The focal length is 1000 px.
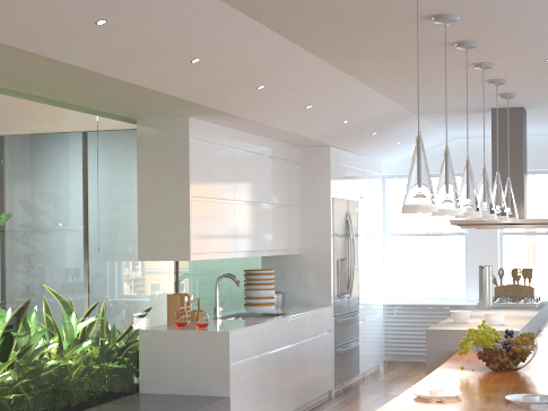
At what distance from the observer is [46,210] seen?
5.88 m

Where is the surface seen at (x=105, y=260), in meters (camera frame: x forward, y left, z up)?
(6.52, 1.09, -0.36)

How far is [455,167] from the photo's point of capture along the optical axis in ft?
37.1

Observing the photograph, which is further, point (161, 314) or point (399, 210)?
point (399, 210)

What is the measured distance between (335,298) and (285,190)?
3.79ft

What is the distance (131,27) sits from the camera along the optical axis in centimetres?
458

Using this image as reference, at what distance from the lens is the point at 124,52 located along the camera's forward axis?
4.87 m

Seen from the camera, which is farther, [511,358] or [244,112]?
[244,112]

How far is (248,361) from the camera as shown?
7.01 meters

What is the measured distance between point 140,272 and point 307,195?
2.56 metres

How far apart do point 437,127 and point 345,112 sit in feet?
7.80

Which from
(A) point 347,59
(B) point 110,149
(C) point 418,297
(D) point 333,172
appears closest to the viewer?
(A) point 347,59

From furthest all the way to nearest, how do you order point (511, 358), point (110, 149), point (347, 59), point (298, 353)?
point (298, 353) > point (110, 149) > point (347, 59) > point (511, 358)

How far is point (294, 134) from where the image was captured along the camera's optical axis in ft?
26.7

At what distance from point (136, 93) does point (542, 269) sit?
6.66m

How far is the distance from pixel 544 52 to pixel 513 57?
206 mm

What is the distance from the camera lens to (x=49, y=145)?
233 inches

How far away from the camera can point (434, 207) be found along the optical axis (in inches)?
166

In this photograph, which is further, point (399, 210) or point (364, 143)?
point (399, 210)

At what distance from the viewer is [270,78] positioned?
244 inches

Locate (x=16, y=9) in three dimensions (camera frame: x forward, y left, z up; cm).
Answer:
(399, 101, 77)

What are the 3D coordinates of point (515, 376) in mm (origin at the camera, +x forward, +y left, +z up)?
(5143, -1253, -887)

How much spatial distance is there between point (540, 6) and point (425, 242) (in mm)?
6877
